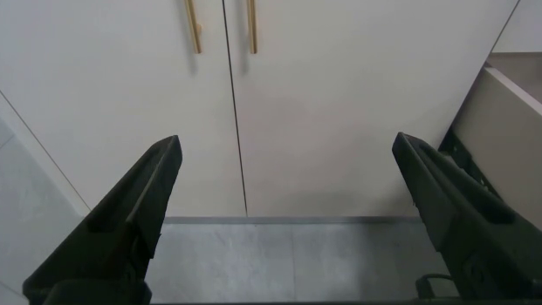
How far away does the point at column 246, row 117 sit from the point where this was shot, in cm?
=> 51.7 cm
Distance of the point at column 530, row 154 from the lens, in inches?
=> 16.0 in
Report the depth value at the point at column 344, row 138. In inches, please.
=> 22.1 in
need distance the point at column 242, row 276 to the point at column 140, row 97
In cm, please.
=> 51.3 cm
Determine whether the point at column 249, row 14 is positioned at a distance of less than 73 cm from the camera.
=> yes
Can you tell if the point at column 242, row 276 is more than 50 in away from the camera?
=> no
